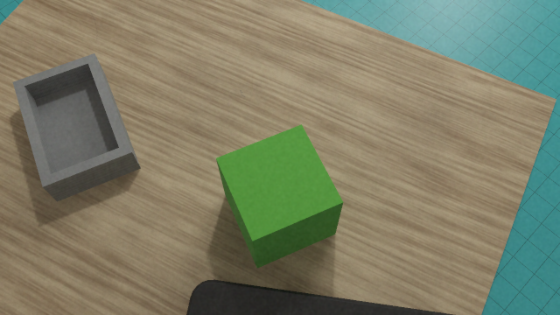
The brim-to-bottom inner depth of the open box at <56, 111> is 1.4 centimeters.
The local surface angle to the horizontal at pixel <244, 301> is 0 degrees.
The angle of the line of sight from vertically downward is 27 degrees.
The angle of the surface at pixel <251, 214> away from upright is 90 degrees.
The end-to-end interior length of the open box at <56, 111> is 6.0 centimeters.
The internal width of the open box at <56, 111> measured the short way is 3.7 centimeters.
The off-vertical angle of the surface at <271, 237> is 1 degree.
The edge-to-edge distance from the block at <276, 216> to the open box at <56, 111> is 5.0 centimeters.
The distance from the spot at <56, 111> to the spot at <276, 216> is 15.6 centimeters.
